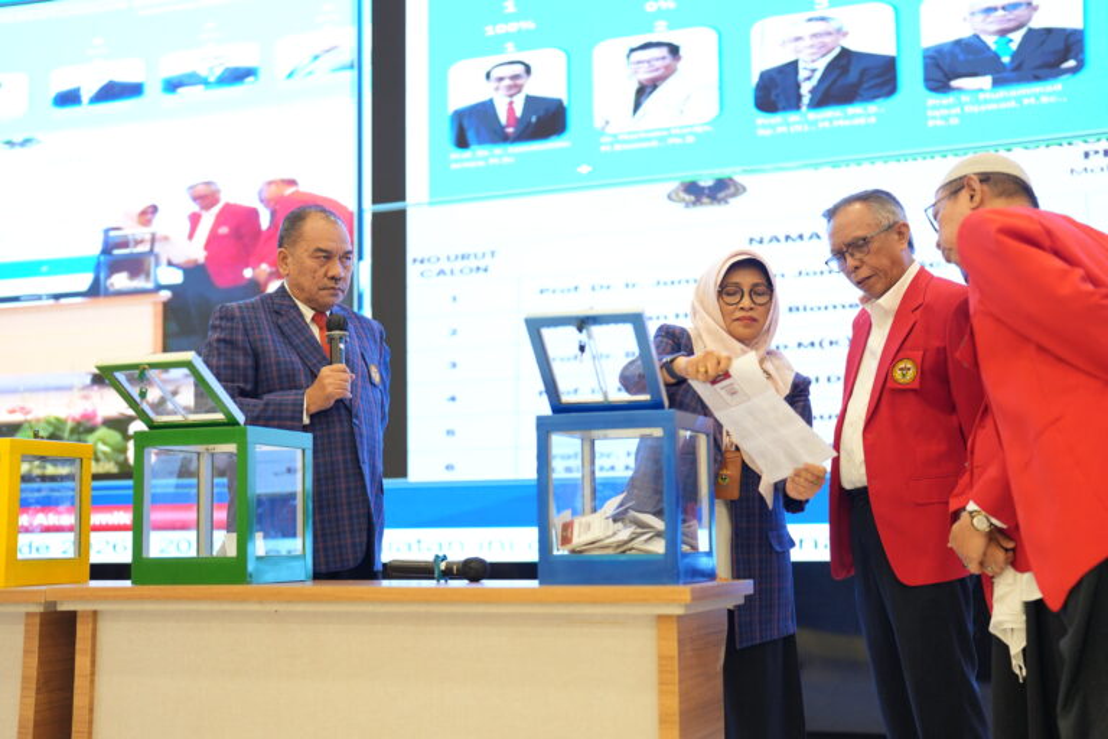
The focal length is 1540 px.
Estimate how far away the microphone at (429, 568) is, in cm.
315.0
